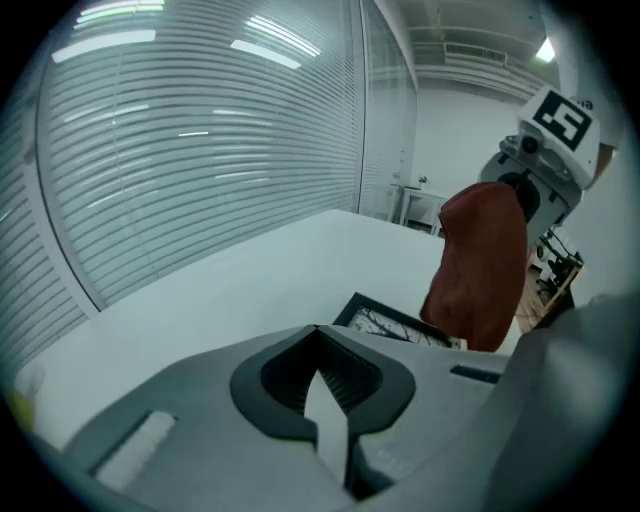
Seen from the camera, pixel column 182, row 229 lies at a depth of 0.27 m.
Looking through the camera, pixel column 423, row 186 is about 2.10 m away.
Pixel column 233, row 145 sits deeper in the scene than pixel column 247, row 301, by 0.07 m.
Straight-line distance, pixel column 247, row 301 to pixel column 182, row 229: 0.24 m.
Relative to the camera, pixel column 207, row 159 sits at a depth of 0.26 m.
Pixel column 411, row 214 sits 2.32 m from the camera.
